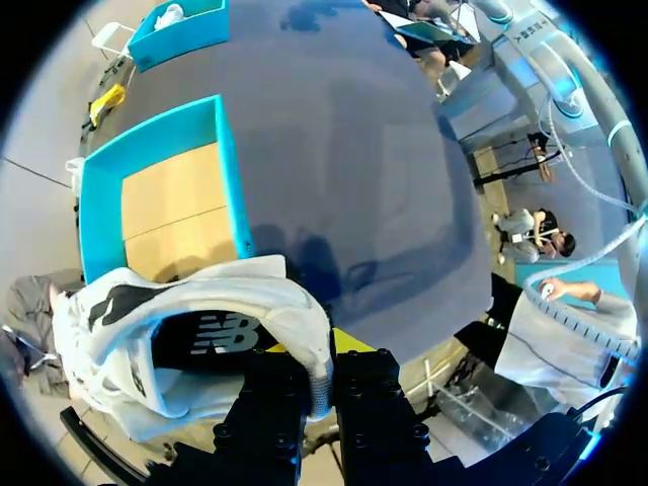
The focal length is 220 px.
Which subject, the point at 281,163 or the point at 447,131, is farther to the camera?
the point at 447,131

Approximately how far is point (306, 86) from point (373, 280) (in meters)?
0.483

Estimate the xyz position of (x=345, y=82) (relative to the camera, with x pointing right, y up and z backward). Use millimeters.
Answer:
(62, 433, -437)

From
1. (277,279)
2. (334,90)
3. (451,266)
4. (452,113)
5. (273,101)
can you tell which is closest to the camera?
(277,279)

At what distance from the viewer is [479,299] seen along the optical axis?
1.692ft

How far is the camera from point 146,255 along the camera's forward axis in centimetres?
32.4

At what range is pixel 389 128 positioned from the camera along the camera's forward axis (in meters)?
0.458

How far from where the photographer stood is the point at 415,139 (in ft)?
1.557

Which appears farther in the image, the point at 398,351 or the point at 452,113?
the point at 452,113

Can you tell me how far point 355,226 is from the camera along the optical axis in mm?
427

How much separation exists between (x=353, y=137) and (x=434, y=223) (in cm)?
28.3

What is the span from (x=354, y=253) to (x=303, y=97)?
14.90 inches

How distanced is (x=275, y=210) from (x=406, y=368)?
4.892 ft

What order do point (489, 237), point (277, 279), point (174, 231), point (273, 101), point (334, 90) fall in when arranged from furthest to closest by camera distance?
point (489, 237)
point (334, 90)
point (273, 101)
point (174, 231)
point (277, 279)

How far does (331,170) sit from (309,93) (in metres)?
0.215

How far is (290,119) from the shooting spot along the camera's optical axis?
1.320 feet

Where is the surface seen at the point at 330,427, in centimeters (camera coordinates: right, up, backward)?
(6.1, -132.5, -116.2)

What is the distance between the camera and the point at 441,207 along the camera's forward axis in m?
0.483

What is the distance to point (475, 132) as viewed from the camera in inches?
27.28

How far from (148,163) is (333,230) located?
428 millimetres

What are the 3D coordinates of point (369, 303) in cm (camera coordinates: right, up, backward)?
(9.7, -11.6, -42.9)

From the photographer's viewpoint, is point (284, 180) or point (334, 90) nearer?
point (284, 180)

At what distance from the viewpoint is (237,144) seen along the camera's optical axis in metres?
0.377
